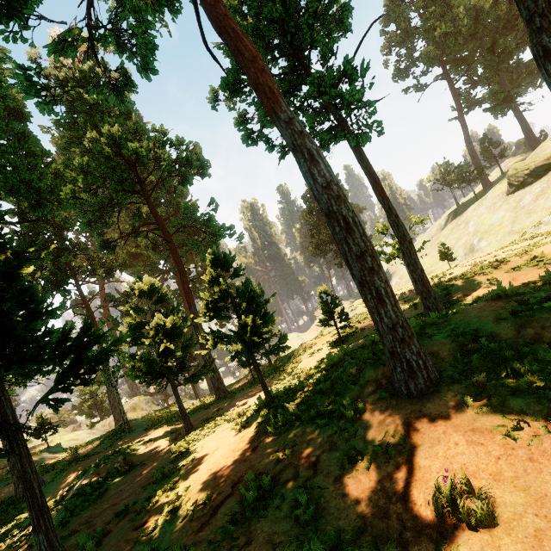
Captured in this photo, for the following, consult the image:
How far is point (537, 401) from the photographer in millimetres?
4633

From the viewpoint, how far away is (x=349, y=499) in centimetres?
467

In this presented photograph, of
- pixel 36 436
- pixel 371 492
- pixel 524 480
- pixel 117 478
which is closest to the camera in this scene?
pixel 524 480

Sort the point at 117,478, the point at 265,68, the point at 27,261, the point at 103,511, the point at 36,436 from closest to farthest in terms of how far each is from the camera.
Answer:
the point at 265,68, the point at 27,261, the point at 103,511, the point at 117,478, the point at 36,436

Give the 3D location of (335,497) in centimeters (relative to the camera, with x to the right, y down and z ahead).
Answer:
(106, 392, 487)

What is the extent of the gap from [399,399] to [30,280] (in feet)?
109

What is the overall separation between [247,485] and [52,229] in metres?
30.0

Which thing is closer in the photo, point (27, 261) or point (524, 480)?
point (524, 480)

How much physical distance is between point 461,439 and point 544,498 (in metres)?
1.34

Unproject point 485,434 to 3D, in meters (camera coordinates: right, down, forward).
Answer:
(3.45, 2.60, 4.52)

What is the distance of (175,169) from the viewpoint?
21312 mm

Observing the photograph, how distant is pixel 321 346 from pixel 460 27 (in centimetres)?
5837

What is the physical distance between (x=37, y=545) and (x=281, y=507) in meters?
6.69

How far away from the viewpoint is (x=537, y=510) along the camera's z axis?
3234 mm

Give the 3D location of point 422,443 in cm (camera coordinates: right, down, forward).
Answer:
(266, 305, 498)

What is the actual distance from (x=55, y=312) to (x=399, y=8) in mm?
71663

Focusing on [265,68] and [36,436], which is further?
[36,436]

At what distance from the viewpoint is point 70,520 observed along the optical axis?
9.30 metres

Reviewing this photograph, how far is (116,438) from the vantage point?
18.2 metres

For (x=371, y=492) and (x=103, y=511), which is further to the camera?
(x=103, y=511)

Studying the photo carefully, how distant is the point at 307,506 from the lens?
479 centimetres

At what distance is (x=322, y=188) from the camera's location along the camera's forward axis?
6324 mm

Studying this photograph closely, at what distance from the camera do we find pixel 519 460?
3889mm
